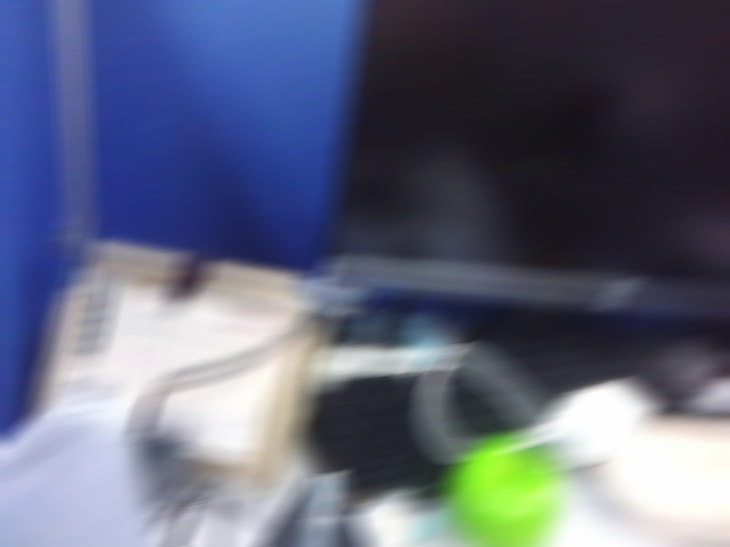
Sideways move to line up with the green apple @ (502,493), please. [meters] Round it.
0.10 m to the right.
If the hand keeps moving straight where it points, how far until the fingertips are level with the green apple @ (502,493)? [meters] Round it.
0.18 m.
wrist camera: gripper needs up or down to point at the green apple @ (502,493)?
Down.
